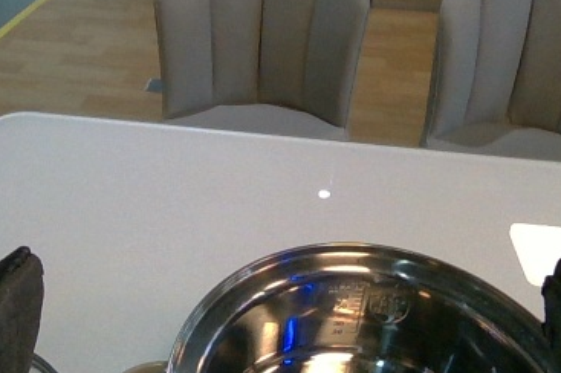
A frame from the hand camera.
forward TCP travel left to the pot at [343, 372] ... 0.210 metres
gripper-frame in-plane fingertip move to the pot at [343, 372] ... 0.068 metres right and 0.281 metres down
